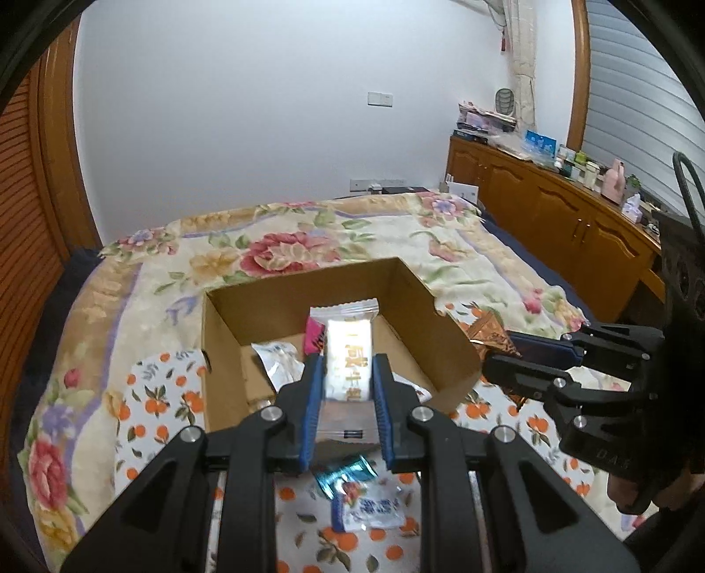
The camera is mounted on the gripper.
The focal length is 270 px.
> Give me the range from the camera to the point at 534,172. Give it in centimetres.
About 112.4 cm.
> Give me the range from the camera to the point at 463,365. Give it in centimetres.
About 32.2 cm.
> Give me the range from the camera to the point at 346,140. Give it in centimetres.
About 153.5 cm.
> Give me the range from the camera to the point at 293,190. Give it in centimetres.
About 164.2 cm.
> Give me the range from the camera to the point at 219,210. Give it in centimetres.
About 153.8 cm.
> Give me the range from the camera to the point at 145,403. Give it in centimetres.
About 31.2 cm.
